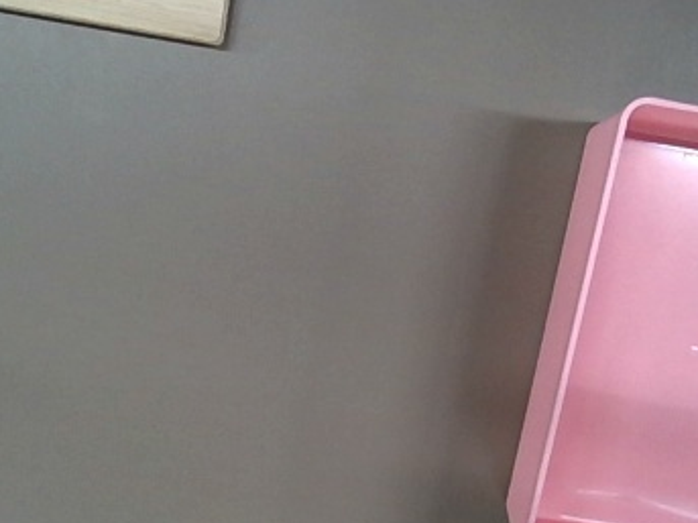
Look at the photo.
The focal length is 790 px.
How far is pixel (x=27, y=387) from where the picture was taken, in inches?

About 23.4 in

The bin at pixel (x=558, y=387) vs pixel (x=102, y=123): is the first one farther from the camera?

No

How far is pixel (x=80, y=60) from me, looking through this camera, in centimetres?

About 56.2 cm

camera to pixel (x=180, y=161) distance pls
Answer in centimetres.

About 57.0 cm

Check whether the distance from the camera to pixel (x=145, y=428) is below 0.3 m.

No

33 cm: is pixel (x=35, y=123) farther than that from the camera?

Yes

